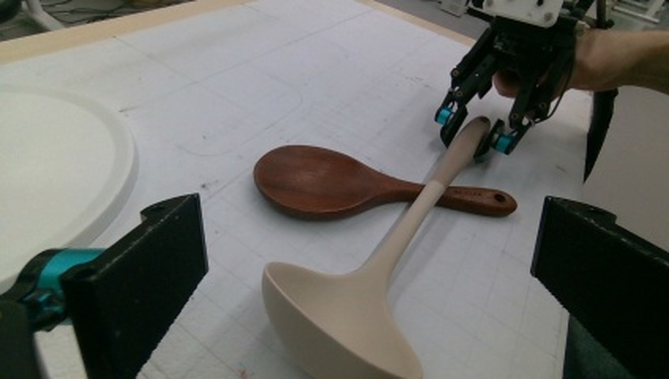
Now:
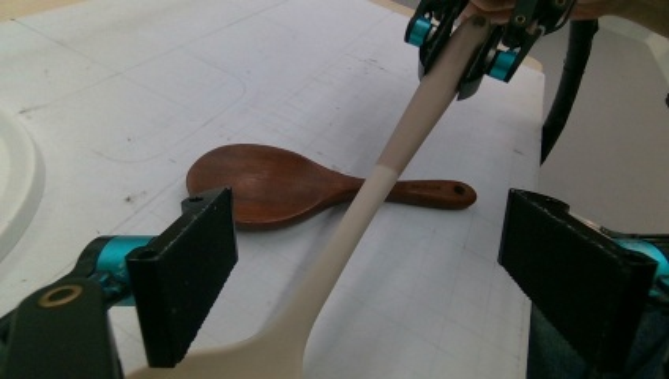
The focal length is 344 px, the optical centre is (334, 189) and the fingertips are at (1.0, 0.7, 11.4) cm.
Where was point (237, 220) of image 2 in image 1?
[297, 209]
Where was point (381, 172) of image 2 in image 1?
[433, 186]
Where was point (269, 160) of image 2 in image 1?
[323, 160]
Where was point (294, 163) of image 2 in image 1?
[346, 164]
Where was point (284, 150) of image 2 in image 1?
[338, 153]
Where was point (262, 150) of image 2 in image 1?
[318, 152]
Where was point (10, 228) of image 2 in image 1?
[114, 202]
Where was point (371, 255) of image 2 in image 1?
[415, 250]
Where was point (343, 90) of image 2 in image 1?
[390, 104]
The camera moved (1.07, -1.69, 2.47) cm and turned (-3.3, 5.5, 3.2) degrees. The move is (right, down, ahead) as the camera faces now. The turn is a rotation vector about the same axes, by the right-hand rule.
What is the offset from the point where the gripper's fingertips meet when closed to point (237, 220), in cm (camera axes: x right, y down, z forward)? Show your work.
Match in image 1: (297, 209)
Lens distortion: small
Corrected for the turn = (297, 209) rotated by (3.3, -5.5, -3.2) degrees = (264, 192)
Shift in y = 192 − 220 = -28 px
Pixels from centre = 192 − 189 = 3 px
Depth = (focal length × move down − pixels from centre × move ahead) / shift = (344 × (-1.69) − 3 × 2.47) / (-28) = (-581.36 − 7.41) / (-28) = -588.77 / (-28) = 21.0 cm
Right of the camera = (x − centre x) × depth / focal length = (237 − 334) × 21.0 / 344 = -5.9 cm
Down from the camera = (y − centre y) × depth / focal length = (220 − 189) × 21.0 / 344 = 1.9 cm
From the fingertips = (right, down, depth) − fingertips = (-5.9, 1.9, 21.0) − (1.0, 0.7, 11.4) = (-6.9, 1.2, 9.6) cm
Would the fingertips close on that exact spot? no
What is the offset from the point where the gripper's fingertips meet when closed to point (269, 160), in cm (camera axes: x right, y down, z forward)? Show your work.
Match in image 1: (323, 160)
Lens distortion: small
Corrected for the turn = (323, 160) rotated by (3.3, -5.5, -3.2) degrees = (287, 141)
Shift in y = 141 − 160 = -19 px
Pixels from centre = 141 − 189 = -48 px
Depth = (focal length × move down − pixels from centre × move ahead) / shift = (344 × (-1.69) − (-48) × 2.47) / (-19) = (-581.36 − (-118.56)) / (-19) = -462.8 / (-19) = 24.4 cm
Right of the camera = (x − centre x) × depth / focal length = (269 − 334) × 24.4 / 344 = -4.6 cm
Down from the camera = (y − centre y) × depth / focal length = (160 − 189) × 24.4 / 344 = -2.1 cm
From the fingertips = (right, down, depth) − fingertips = (-4.6, -2.1, 24.4) − (1.0, 0.7, 11.4) = (-5.6, -2.8, 13.0) cm
Would the fingertips close on that exact spot? no
